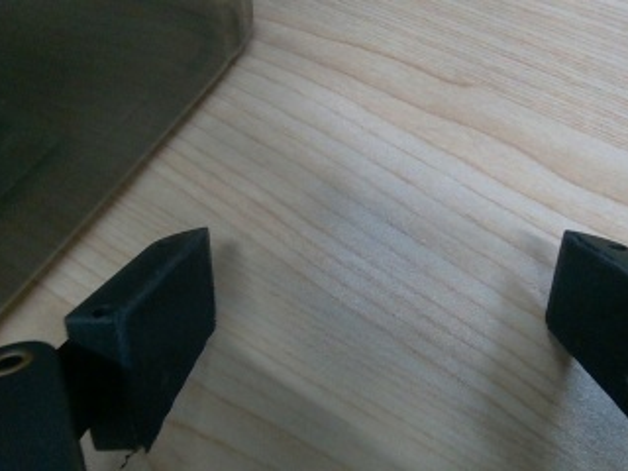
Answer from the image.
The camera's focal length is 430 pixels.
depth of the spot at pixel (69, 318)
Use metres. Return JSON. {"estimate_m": 0.063}
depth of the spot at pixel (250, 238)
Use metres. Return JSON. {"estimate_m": 0.112}
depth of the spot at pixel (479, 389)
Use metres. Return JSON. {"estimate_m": 0.092}
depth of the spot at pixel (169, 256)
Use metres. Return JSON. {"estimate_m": 0.079}
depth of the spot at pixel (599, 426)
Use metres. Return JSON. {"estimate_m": 0.087}
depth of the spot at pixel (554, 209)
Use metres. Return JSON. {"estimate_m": 0.111}
